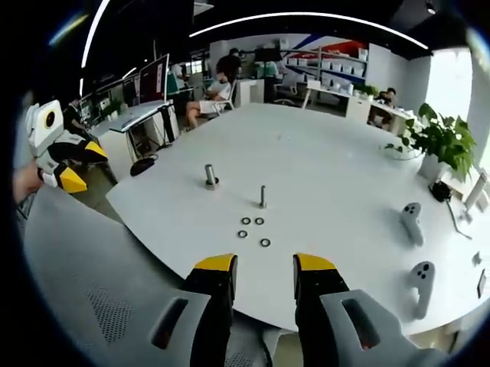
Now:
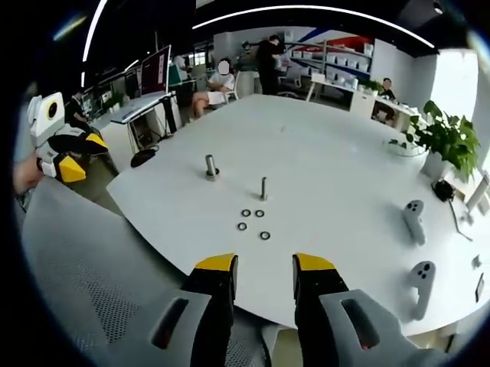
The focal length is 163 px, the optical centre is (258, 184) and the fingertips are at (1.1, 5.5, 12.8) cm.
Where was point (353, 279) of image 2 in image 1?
[353, 280]
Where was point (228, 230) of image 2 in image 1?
[228, 238]
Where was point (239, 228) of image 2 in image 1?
[239, 236]
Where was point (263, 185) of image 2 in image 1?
[262, 193]
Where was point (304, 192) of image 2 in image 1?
[302, 199]
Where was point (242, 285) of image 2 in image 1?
[242, 290]
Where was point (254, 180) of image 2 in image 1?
[253, 189]
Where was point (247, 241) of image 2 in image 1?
[248, 248]
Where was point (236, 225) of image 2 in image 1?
[237, 232]
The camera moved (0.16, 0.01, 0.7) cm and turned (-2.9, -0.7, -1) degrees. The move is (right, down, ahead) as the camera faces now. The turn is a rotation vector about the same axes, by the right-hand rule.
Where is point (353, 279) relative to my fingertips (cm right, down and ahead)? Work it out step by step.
In image 1: (353, 280)
Lens distortion: too large to triangulate
Depth: about 20.6 cm
Right of the camera: about 16.1 cm
Down from the camera: about 16.2 cm
Offset = (right, down, depth) - fingertips = (16.1, 16.2, 20.6) - (1.1, 5.5, 12.8) = (15.0, 10.7, 7.8) cm
Between the fingers? no
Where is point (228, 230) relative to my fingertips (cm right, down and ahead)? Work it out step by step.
In image 1: (228, 238)
Lens distortion: small
With the camera's turn undone = (228, 238) rotated by (2.9, 0.7, 1) degrees = (230, 228)
Parallax in x = 230 - 228 = 2 px, too small to triangulate
Depth: about 28.9 cm
Right of the camera: about -5.6 cm
Down from the camera: about 8.6 cm
Offset = (right, down, depth) - fingertips = (-5.6, 8.6, 28.9) - (1.1, 5.5, 12.8) = (-6.7, 3.1, 16.1) cm
Between the fingers? no
